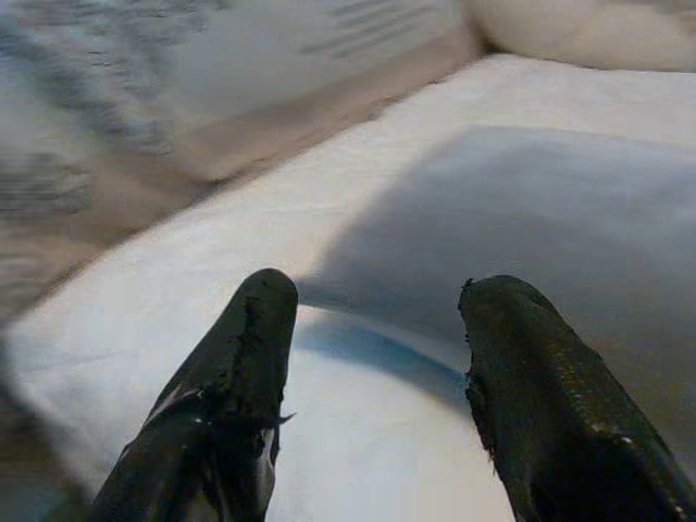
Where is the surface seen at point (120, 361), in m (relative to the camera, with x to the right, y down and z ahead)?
(-0.178, 0.081, 0.342)

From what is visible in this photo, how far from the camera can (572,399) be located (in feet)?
0.198

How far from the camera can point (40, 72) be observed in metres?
0.405

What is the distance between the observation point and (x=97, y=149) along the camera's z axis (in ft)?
1.494

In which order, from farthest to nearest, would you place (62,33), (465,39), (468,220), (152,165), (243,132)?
(465,39) → (243,132) → (152,165) → (62,33) → (468,220)

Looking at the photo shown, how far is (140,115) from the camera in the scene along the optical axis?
0.487 meters

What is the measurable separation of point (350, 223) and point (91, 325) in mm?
253

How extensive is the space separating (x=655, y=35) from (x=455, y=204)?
908 mm

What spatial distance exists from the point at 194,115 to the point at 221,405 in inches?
21.35

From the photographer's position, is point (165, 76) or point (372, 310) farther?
point (165, 76)

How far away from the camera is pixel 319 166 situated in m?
0.547

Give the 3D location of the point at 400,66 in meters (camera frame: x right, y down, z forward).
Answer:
(0.098, -0.354, 0.815)

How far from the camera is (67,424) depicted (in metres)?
0.328

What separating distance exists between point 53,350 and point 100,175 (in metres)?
0.195

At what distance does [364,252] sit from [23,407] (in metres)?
0.305

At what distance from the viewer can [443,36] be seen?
0.901 metres

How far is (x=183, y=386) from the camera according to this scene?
6.4 centimetres

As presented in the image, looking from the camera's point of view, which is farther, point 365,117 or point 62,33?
point 365,117

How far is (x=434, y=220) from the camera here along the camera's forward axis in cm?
23.9

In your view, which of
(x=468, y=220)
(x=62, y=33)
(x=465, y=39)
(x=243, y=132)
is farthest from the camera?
(x=465, y=39)

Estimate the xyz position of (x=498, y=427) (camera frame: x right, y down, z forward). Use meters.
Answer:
(0.027, 0.031, 0.080)

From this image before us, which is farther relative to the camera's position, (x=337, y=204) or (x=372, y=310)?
(x=337, y=204)

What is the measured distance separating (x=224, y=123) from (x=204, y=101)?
36 millimetres
